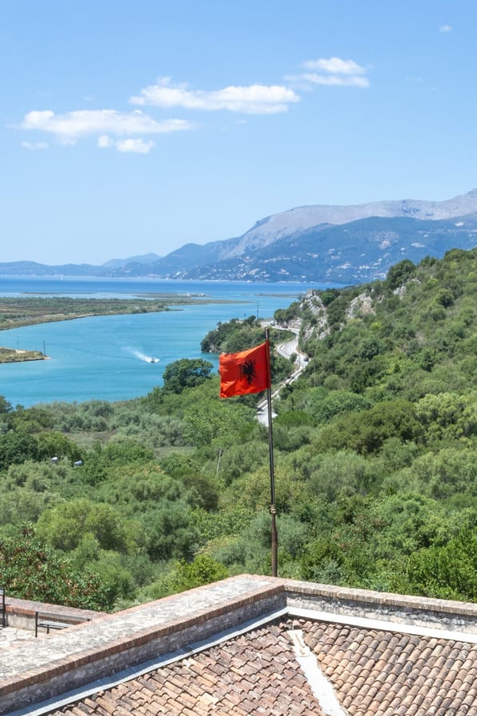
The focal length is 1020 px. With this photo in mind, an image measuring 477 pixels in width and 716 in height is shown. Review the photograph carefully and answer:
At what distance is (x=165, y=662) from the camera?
495 inches

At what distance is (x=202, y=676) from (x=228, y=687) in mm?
357

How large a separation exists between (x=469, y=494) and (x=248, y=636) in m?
17.0

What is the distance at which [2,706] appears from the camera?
10.6 metres

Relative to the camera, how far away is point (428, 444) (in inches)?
1340

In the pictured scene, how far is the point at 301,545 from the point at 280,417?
18420mm

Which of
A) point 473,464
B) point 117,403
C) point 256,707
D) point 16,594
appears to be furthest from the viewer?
point 117,403

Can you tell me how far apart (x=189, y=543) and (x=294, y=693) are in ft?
45.7

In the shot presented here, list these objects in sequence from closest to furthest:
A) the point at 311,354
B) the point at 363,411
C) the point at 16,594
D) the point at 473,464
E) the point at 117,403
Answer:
the point at 16,594 → the point at 473,464 → the point at 363,411 → the point at 311,354 → the point at 117,403

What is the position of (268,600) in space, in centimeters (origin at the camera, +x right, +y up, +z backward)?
(44, -353, -1469)

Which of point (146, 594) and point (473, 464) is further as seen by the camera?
point (473, 464)

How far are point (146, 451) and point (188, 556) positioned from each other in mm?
15514

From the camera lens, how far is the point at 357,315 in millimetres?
61023

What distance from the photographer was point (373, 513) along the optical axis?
26.0 m

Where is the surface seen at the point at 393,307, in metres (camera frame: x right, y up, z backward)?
(8.42, 2.67, -55.89)

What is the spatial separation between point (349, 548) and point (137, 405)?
4831 centimetres

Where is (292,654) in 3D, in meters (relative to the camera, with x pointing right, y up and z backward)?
(0.75, -4.12, -13.98)

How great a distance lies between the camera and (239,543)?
24461 mm

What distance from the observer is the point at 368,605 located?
14502mm

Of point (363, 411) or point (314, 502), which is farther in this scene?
point (363, 411)

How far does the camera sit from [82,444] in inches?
2097

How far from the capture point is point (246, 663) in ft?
43.8
